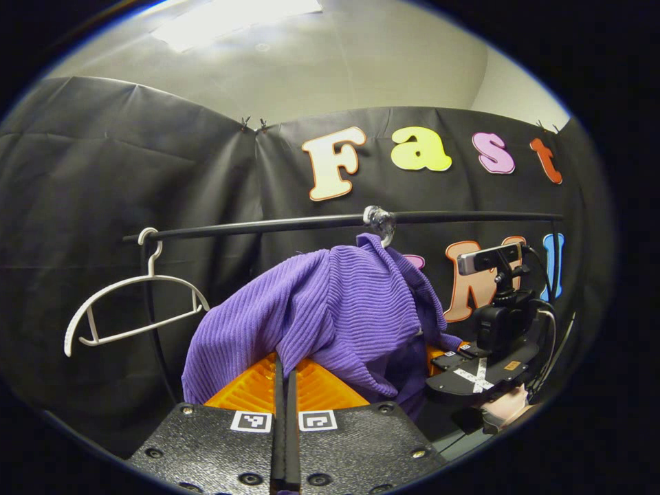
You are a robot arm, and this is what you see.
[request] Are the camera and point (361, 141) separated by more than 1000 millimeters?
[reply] no
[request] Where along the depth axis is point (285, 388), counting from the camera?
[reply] 91 millimeters
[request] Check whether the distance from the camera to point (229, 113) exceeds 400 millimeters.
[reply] yes
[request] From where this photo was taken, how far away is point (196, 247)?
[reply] 568 millimeters
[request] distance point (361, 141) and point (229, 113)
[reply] 650 millimeters
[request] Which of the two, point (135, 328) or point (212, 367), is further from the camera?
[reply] point (135, 328)
